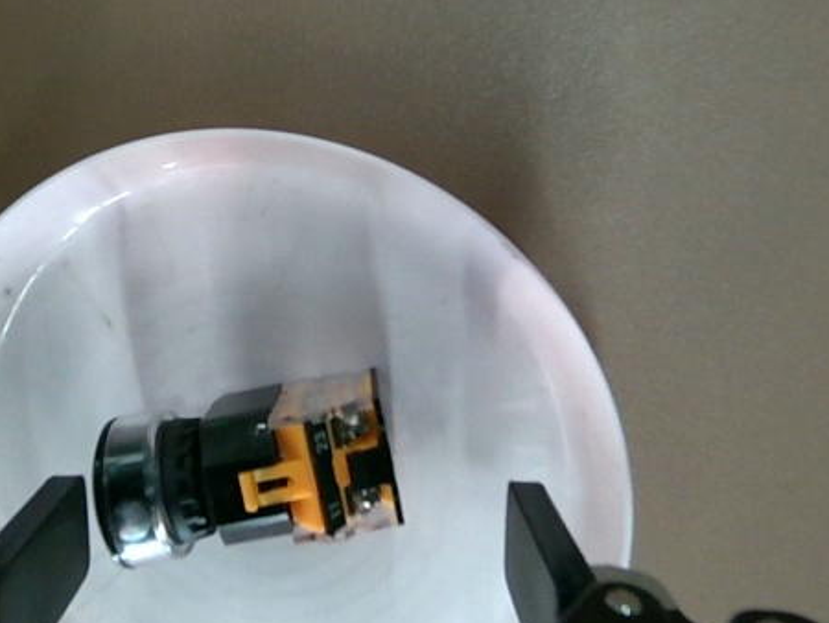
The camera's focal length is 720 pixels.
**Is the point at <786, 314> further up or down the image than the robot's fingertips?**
up

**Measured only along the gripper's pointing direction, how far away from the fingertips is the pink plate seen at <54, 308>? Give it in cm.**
3.0 cm

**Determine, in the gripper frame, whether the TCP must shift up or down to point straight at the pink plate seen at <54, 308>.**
up

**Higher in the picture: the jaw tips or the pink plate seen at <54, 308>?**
the pink plate seen at <54, 308>

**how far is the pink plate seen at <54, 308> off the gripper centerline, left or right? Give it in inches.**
2.7 in to the left

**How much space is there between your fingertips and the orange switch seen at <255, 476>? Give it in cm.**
1.9 cm

